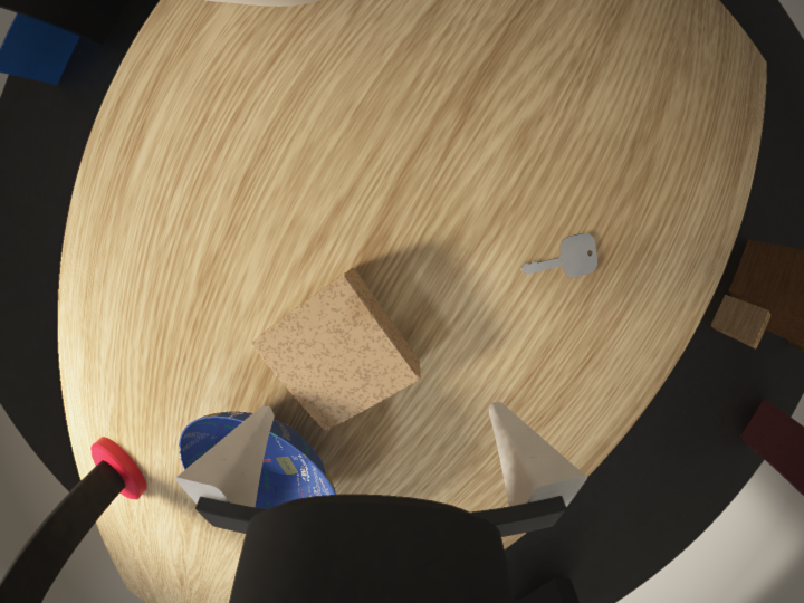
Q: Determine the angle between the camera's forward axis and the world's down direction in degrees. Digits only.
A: 14
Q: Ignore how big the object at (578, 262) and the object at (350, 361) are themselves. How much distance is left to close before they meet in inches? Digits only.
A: 3
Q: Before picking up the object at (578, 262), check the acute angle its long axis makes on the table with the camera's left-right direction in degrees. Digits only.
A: 15
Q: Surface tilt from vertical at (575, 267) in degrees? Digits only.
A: 90
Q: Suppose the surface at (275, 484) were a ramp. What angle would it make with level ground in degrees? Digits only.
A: 49
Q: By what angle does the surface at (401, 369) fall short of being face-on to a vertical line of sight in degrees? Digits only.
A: 0
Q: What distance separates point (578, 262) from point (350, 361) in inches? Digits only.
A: 6
